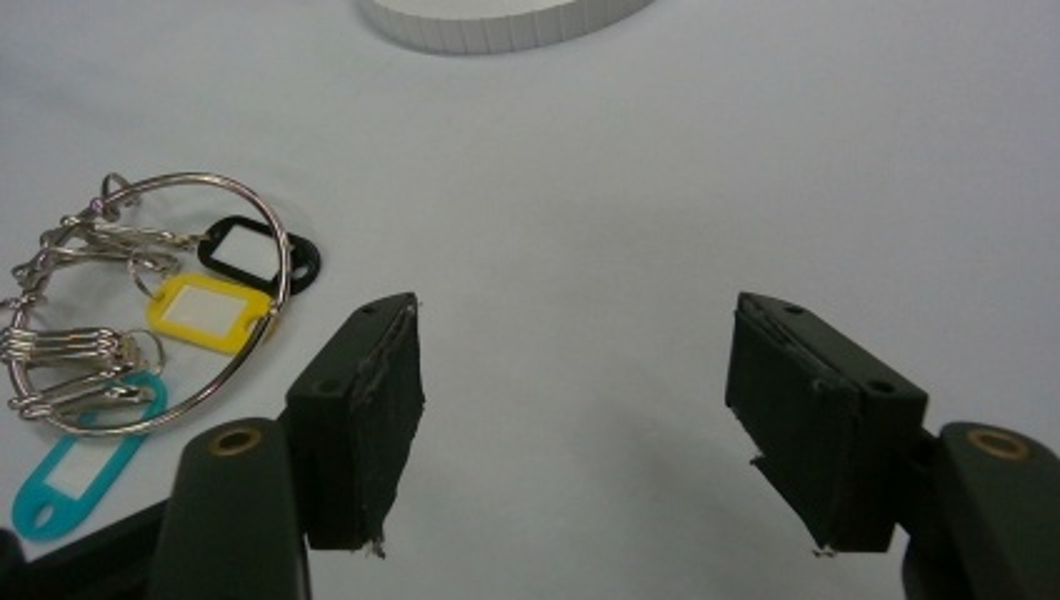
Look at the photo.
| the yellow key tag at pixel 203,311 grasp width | 22mm |
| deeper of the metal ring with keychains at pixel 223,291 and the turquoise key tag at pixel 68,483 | the metal ring with keychains |
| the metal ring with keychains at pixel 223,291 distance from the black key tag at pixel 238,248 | 17mm |
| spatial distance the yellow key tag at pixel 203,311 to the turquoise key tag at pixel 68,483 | 58mm |
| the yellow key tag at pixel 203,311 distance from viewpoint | 174mm |
